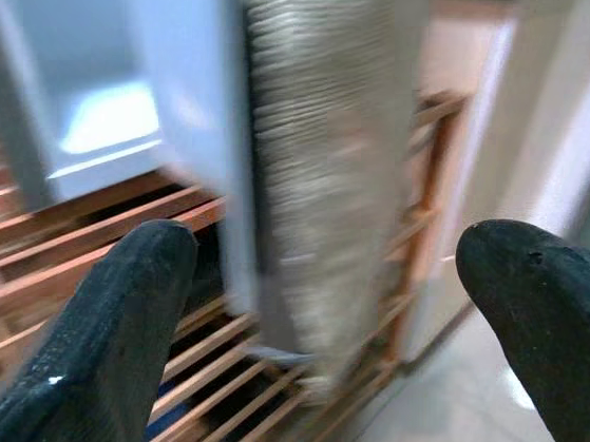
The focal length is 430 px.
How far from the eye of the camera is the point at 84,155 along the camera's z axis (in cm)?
29.2

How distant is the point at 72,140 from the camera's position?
0.949 feet

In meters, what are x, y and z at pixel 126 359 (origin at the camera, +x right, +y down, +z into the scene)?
(-0.026, 0.021, 0.066)

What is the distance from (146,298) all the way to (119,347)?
1.2 centimetres

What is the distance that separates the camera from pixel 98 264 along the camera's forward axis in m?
0.075

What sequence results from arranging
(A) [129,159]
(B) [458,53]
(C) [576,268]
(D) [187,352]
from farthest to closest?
1. (B) [458,53]
2. (D) [187,352]
3. (A) [129,159]
4. (C) [576,268]

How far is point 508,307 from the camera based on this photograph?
0.276ft

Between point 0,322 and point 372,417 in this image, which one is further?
point 372,417

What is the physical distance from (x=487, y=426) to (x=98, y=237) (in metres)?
0.849

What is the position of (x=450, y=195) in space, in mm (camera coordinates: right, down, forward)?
(235, -38, 643)

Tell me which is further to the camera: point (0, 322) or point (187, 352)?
point (187, 352)

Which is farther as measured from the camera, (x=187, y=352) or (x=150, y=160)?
(x=187, y=352)

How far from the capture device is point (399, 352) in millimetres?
845

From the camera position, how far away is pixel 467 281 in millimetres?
99

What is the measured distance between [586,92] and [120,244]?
107.1 centimetres

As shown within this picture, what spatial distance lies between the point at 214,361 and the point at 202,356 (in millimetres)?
23

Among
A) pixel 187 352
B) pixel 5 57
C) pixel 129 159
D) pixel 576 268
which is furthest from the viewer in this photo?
pixel 187 352

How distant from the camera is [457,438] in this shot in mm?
826

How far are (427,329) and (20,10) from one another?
814 mm

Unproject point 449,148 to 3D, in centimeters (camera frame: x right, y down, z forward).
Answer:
(21.9, -10.4, 60.2)

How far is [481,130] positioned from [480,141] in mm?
21

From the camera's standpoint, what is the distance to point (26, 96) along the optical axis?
25.9 cm

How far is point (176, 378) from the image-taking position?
420 mm
